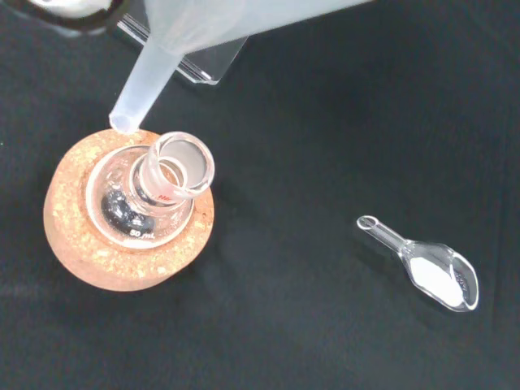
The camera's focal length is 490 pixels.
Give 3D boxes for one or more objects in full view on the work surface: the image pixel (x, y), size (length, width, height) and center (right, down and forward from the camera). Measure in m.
glass weighing funnel: [438, 270], [0.104, 0.029, 0.024], [0.111, 0.045, 0.345] m

